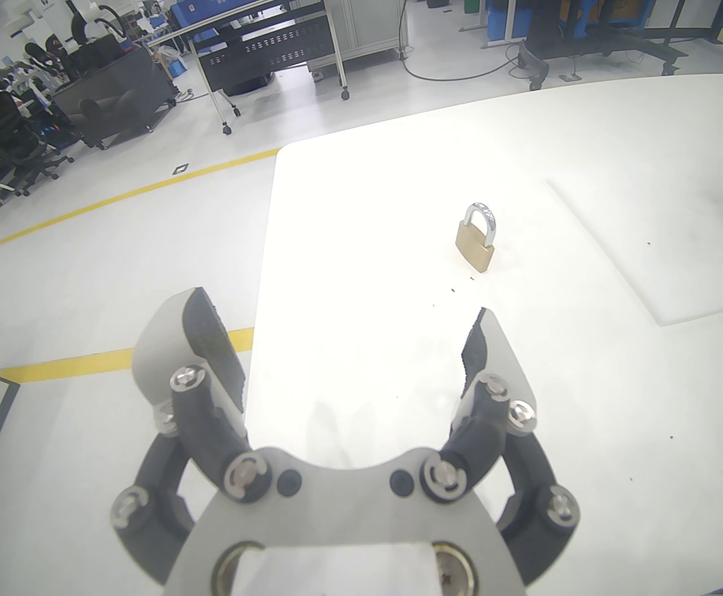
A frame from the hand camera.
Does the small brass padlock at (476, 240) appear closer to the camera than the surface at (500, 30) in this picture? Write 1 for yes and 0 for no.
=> 1
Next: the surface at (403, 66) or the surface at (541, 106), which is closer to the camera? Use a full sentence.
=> Of the surface at (403, 66) and the surface at (541, 106), the lower depth value goes to the surface at (541, 106).
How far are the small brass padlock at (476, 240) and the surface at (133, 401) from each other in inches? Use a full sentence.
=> As the crow flies, the small brass padlock at (476, 240) to the surface at (133, 401) is 54.2 in.
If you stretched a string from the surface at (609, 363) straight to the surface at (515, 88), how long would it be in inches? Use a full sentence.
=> The actual distance between the surface at (609, 363) and the surface at (515, 88) is close to 93.3 in.
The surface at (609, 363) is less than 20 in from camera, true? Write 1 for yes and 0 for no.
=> 1
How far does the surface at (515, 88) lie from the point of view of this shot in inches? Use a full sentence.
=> The depth of the surface at (515, 88) is 69.8 in.
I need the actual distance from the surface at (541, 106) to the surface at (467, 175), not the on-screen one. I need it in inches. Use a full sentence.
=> The distance separating the surface at (541, 106) and the surface at (467, 175) is roughly 8.4 in.
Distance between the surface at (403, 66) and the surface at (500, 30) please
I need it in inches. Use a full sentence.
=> The estimated distance from the surface at (500, 30) to the surface at (403, 66) is 37.4 in.
